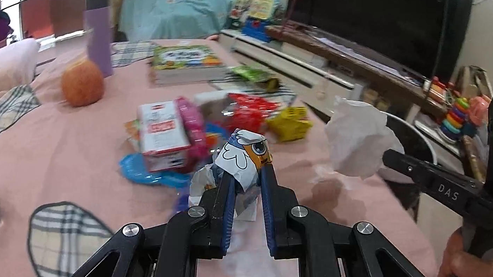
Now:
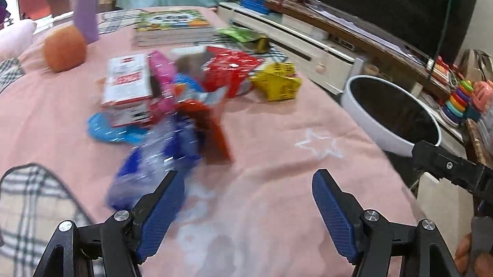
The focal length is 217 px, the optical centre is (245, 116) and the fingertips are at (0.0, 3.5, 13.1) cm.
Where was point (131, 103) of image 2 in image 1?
[170, 152]
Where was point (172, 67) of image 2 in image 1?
[199, 114]
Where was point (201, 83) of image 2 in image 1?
[224, 128]
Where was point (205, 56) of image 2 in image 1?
[226, 102]
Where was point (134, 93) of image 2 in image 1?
[171, 142]
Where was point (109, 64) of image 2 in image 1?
[141, 111]
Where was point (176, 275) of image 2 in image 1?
out of view
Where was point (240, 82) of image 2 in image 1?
[259, 127]
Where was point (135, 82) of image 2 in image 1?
[170, 131]
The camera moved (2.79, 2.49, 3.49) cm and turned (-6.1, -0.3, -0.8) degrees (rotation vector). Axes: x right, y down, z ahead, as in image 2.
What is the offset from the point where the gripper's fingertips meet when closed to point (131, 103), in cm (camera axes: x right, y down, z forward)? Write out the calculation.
In image 1: (170, 152)
Lens distortion: too large to triangulate
Depth ≈ 17.7 cm
Right of the camera ≈ -10.4 cm
Down from the camera ≈ -1.2 cm
Offset = (right, down, depth) − fingertips = (-10.4, -1.2, 17.7) − (0.0, 3.5, 13.1) = (-10.4, -4.7, 4.6) cm
Is that point where the fingertips would close? no
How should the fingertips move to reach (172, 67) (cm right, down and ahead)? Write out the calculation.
In image 1: (199, 114)
Lens distortion: too large to triangulate
Depth ≈ 25.2 cm
Right of the camera ≈ -9.0 cm
Down from the camera ≈ -6.0 cm
Offset = (right, down, depth) − fingertips = (-9.0, -6.0, 25.2) − (0.0, 3.5, 13.1) = (-9.0, -9.5, 12.1) cm
Is that point where the fingertips would close? no
